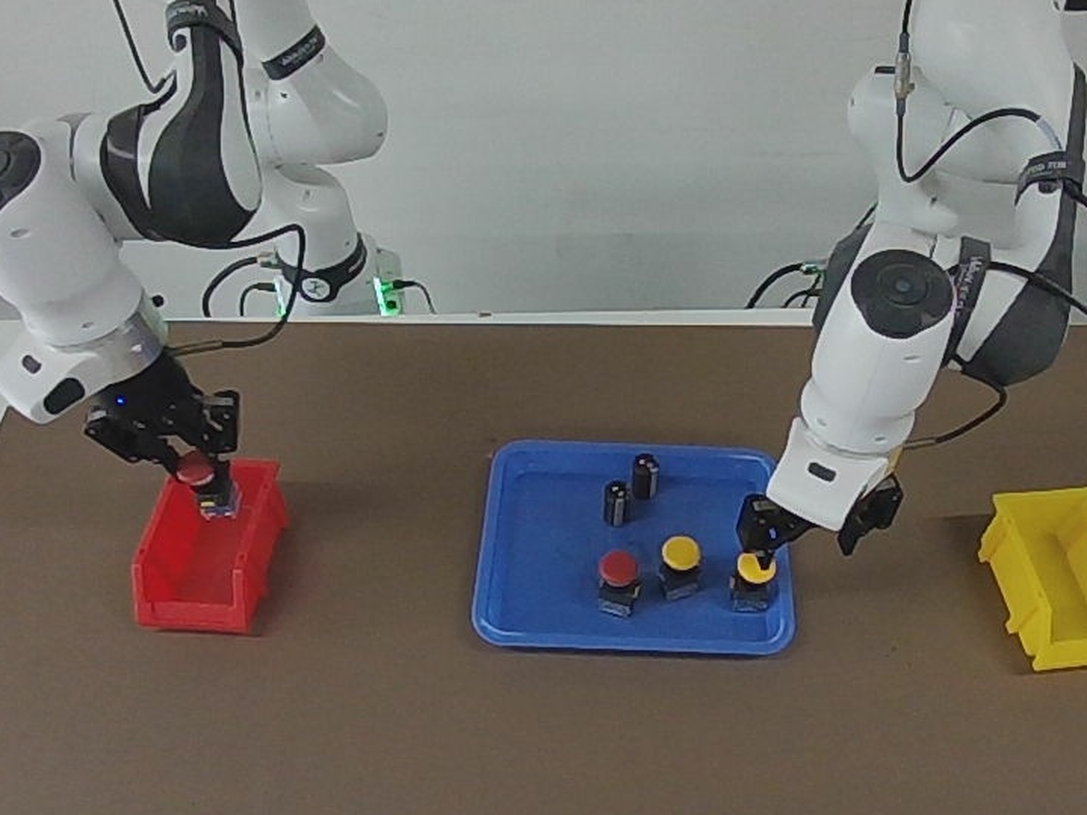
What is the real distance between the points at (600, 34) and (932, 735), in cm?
124.7
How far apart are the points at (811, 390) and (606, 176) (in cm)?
120.8
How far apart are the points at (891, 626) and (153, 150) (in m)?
0.81
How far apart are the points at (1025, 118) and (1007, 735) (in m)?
0.57
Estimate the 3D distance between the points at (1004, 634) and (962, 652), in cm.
5.2
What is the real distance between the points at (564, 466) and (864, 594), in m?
0.37
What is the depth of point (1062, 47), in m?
0.70
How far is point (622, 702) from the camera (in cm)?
93.4
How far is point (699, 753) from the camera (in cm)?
90.3
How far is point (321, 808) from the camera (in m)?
0.87
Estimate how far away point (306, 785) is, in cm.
87.9
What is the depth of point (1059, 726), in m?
0.92
